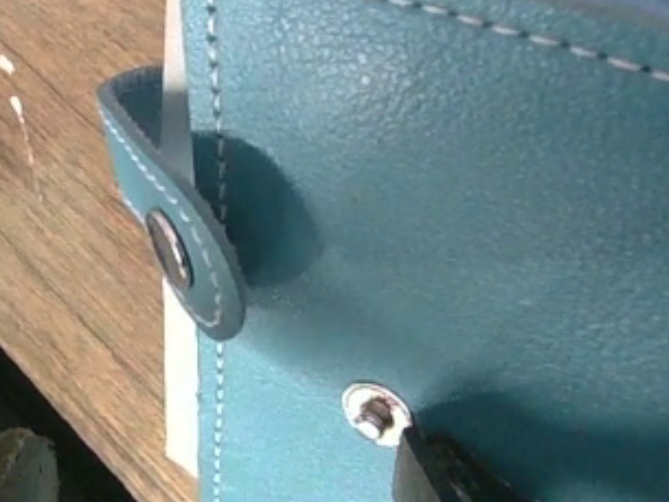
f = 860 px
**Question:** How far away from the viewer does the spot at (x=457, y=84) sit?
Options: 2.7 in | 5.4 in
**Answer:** 2.7 in

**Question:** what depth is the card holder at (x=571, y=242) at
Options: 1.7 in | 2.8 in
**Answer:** 2.8 in

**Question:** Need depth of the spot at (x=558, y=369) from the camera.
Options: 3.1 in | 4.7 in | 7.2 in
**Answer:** 3.1 in

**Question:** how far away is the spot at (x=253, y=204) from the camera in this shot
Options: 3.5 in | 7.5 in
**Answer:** 3.5 in

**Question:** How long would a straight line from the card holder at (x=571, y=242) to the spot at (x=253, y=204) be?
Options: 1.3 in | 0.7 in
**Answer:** 1.3 in

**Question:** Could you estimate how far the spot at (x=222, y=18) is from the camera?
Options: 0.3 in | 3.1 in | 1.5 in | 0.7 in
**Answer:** 3.1 in

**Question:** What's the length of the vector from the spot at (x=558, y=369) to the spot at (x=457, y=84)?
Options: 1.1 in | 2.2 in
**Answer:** 1.1 in

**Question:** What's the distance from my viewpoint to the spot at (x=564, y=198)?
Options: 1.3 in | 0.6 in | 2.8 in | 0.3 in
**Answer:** 2.8 in

